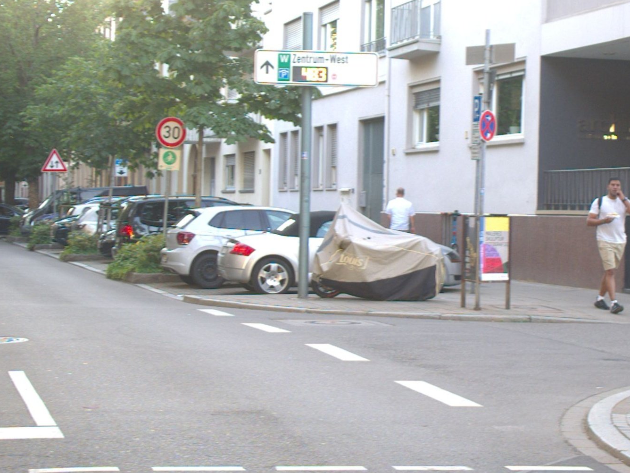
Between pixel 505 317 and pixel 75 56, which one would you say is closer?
pixel 505 317

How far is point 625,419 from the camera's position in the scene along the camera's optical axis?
11208mm

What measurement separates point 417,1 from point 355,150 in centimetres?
621

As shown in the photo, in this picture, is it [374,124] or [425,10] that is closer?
[425,10]

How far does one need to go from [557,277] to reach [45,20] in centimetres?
3819

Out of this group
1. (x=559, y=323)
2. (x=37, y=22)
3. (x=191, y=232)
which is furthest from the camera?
(x=37, y=22)

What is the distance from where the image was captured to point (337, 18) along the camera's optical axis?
44.0 meters

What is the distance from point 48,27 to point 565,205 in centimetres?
3979

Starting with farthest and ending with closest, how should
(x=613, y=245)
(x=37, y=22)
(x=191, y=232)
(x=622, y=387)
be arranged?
(x=37, y=22) → (x=191, y=232) → (x=613, y=245) → (x=622, y=387)

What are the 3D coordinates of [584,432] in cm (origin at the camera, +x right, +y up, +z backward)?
(182, -132, -1099)

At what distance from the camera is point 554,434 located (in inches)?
430

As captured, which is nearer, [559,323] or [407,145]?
[559,323]

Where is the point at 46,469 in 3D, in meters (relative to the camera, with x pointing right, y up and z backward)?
(-1.47, -1.27, -8.84)

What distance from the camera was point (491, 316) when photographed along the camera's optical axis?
68.6ft

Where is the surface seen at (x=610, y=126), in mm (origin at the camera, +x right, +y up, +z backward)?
(5269, 1942, -28869)

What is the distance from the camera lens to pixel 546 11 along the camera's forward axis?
29060 millimetres

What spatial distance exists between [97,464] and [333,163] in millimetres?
35406

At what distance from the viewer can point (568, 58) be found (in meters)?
28.7

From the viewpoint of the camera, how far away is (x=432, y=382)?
43.7 feet

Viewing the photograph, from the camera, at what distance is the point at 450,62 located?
34.2 metres

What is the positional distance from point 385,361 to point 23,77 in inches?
2093

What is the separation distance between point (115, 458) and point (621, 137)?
2084 centimetres

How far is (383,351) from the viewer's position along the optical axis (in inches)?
621
